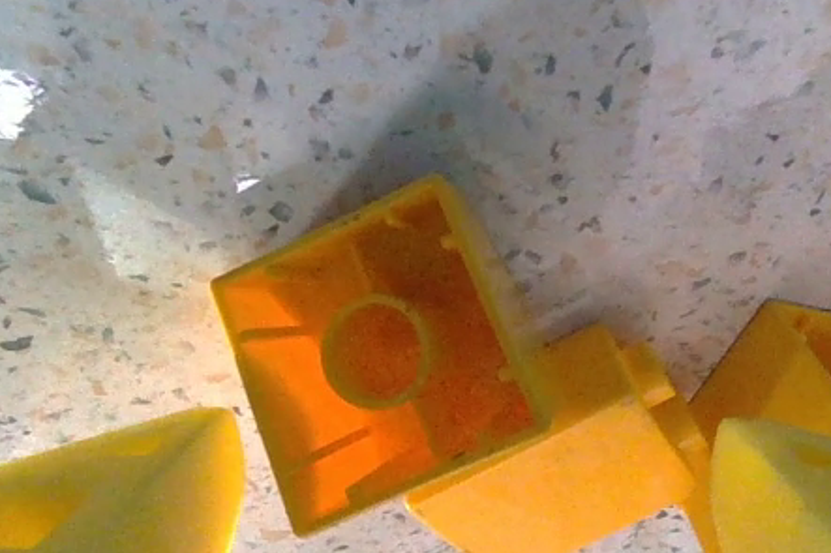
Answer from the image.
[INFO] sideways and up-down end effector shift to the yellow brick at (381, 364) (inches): 0.5 left / 0.3 up
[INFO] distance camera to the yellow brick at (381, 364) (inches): 3.7
